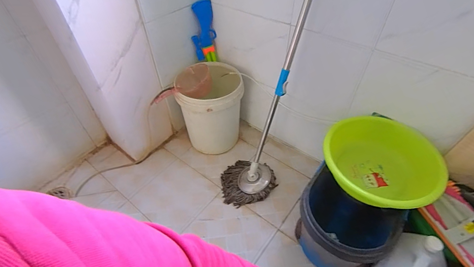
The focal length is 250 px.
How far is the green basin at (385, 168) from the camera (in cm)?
81.1
